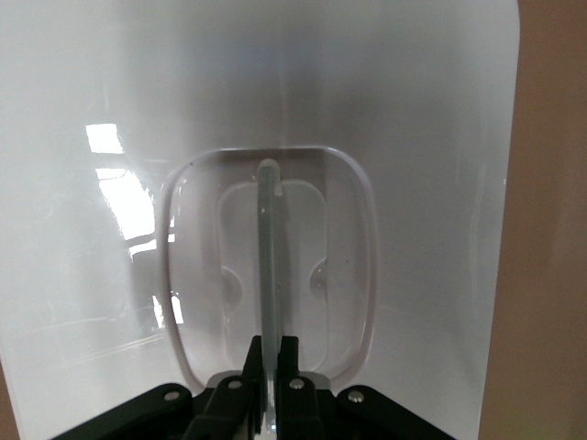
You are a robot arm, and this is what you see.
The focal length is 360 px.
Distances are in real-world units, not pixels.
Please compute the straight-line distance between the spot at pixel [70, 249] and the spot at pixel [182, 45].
12.8 centimetres
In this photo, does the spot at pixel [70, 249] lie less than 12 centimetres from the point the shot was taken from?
No
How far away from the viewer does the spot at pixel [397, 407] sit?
10.3 centimetres
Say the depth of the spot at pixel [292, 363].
13.6 centimetres
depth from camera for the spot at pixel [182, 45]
18.2 centimetres
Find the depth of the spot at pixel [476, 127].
21.2 centimetres
